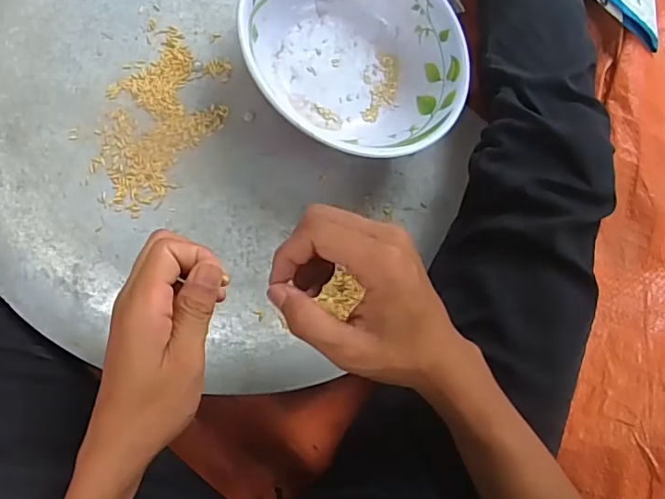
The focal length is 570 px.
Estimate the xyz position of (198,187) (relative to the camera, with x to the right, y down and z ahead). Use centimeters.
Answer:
(-10.9, -5.2, 45.8)

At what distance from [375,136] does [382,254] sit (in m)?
0.210

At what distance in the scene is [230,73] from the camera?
0.475 metres

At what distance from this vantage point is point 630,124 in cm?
54.5

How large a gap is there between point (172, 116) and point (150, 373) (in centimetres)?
25.2

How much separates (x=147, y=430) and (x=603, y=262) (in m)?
0.479

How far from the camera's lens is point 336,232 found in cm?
30.6

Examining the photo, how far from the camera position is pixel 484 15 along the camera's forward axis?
51.2cm

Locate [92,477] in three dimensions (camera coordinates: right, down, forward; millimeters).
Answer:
(-128, 128, 277)

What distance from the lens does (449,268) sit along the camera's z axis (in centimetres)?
42.7

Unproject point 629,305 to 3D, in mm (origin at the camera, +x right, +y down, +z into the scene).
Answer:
(317, 47, 531)

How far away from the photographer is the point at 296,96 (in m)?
0.484

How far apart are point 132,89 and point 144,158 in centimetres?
6.1

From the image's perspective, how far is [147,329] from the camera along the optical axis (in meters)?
0.277

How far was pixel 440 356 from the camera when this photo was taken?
0.324 metres

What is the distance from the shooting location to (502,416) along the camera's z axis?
0.336m
